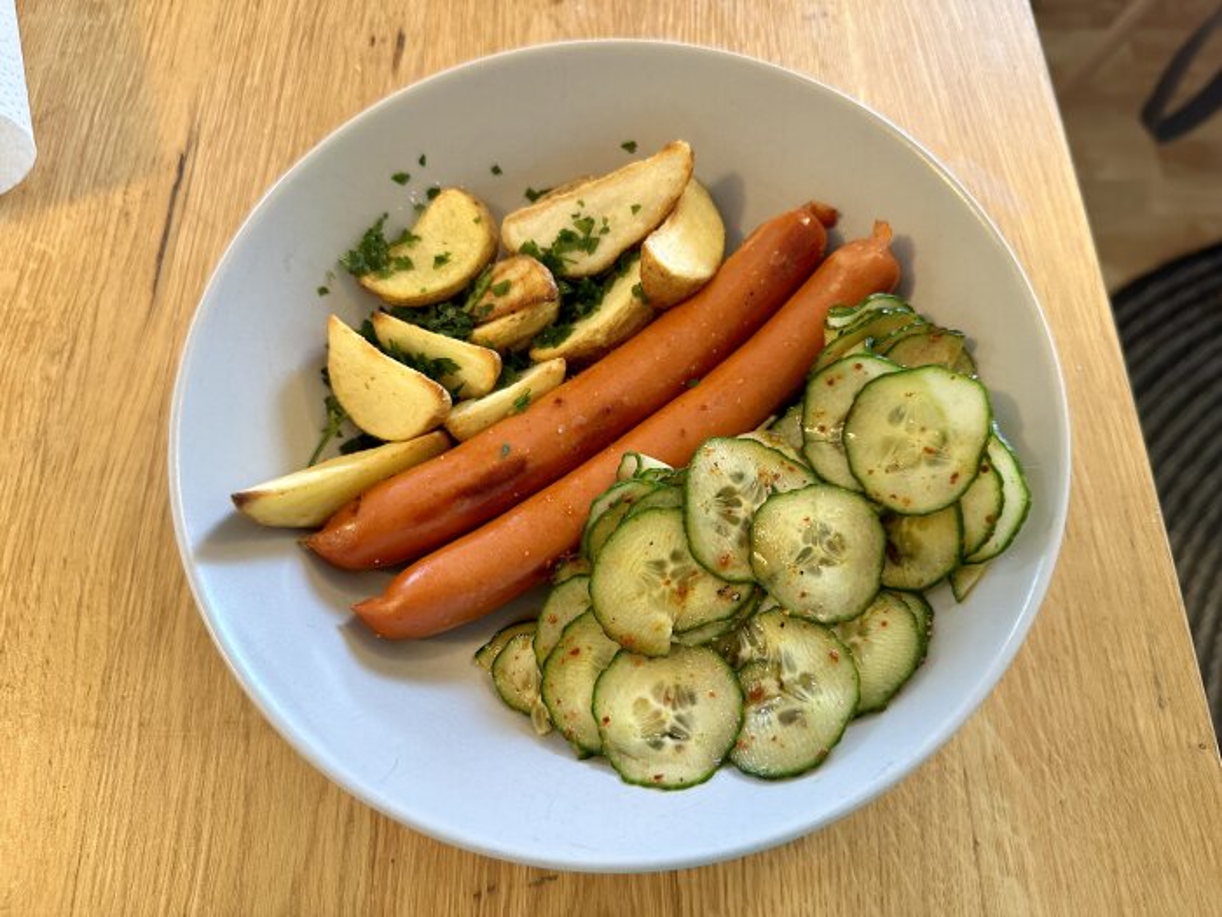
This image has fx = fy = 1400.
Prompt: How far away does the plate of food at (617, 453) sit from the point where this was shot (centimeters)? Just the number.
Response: 42.6

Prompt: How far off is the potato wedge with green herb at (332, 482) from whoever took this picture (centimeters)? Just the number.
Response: 41.1

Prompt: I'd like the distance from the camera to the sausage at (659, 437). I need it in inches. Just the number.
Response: 16.8

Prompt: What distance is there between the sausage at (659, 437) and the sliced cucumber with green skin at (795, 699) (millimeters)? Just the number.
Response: 94

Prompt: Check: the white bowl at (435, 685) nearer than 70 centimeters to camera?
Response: Yes

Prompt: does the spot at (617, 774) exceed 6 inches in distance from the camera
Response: Yes

